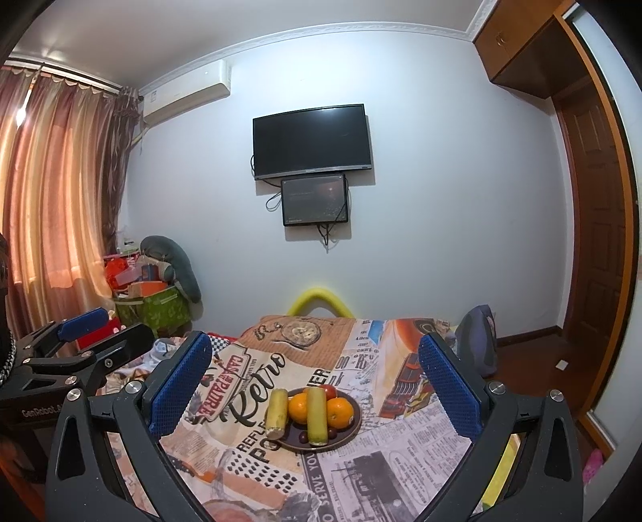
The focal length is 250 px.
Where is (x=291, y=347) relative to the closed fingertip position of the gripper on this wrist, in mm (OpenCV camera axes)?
(-67, 207, 583)

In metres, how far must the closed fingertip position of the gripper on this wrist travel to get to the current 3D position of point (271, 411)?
0.37

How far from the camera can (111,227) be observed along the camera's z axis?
1550 mm

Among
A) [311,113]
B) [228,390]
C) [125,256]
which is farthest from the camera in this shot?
[125,256]

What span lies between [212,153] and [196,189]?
0.947ft

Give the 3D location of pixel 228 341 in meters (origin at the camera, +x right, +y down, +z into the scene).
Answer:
(-0.382, 0.337, 1.037)

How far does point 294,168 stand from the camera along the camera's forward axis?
4.610 feet

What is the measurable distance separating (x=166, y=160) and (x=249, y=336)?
1687 mm

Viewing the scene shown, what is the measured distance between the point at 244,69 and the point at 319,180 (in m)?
1.15

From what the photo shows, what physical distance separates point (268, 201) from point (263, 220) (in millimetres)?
127

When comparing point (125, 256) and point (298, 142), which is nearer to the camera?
point (298, 142)

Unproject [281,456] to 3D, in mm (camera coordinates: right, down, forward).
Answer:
(-56, 334, 340)

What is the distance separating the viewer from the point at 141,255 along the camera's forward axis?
1.62 m

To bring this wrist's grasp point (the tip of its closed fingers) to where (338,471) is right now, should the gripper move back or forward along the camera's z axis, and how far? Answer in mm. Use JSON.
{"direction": "forward", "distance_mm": 172}

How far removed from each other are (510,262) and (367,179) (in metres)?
1.16

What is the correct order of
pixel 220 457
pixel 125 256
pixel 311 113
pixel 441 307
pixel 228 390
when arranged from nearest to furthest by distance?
pixel 220 457 < pixel 228 390 < pixel 311 113 < pixel 441 307 < pixel 125 256

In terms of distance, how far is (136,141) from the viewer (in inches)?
64.44

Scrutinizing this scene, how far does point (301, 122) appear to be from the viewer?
135.2cm

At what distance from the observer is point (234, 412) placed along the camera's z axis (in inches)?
17.90

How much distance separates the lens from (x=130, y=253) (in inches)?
64.56

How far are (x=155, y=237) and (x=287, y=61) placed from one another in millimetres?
1622

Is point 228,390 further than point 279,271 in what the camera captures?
No

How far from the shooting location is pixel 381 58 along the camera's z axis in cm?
123.8

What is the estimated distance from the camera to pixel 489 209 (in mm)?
1307

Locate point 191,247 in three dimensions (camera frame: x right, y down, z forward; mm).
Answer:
(-897, -137, 1678)

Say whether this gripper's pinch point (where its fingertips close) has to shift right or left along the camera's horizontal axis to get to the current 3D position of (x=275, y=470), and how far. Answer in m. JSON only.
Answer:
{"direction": "left", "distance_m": 0.064}

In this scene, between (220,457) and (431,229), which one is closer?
(220,457)
